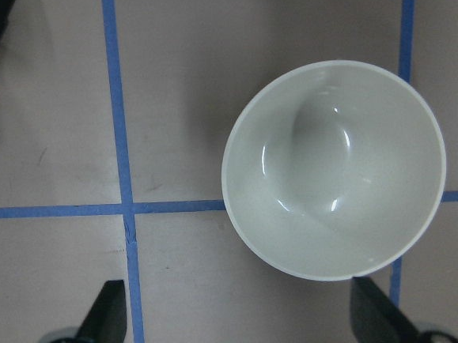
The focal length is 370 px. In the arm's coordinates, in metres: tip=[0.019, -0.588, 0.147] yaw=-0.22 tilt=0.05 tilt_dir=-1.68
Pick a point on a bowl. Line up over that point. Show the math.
Bowl: at (334, 160)
Where the gripper would land: (225, 217)
Offset right in the image ≈ 0.097 m
Offset up in the image ≈ 0.025 m
Image right, in the arm's axes = (cos(yaw), sin(yaw)) = (cos(-0.22), sin(-0.22)) = (0.976, -0.218)
Image up, in the arm's axes = (-sin(yaw), cos(yaw)) = (0.218, 0.976)
Move = offset right * image right + offset up * image up = 0.097 * (0.976, -0.218) + 0.025 * (0.218, 0.976) = (0.100, 0.003) m
Target = tip + move = (0.019, -0.588) + (0.100, 0.003) = (0.119, -0.585) m
Distance to move = sqrt(0.100^2 + 0.003^2) = 0.100 m
Already lined up (within 0.02 m)? 0.100 >= 0.02, so no
